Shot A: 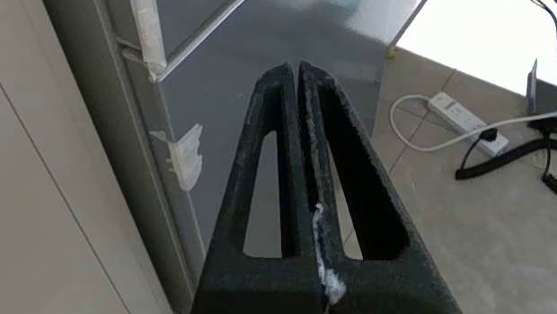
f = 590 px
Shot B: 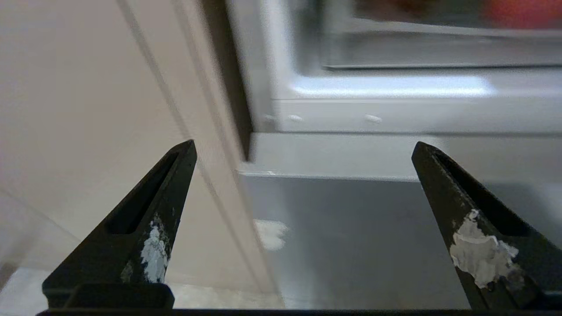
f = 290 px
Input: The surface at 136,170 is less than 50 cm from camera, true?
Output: yes
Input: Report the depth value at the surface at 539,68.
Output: approx. 29.2 cm
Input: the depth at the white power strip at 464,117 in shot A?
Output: approx. 144.4 cm
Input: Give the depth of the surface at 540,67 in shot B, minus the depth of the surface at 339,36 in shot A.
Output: -57.7 cm
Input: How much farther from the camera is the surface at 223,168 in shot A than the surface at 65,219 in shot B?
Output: 26.8 cm
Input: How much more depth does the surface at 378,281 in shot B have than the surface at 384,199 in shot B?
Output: approx. 13.6 cm
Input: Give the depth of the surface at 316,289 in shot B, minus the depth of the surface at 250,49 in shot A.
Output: -15.8 cm
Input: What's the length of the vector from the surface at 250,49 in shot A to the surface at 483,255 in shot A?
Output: approx. 82.4 cm
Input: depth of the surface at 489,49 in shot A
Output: approx. 158.9 cm
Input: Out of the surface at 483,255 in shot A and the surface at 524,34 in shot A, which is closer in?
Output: the surface at 483,255 in shot A
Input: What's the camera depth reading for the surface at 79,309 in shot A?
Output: approx. 69.5 cm
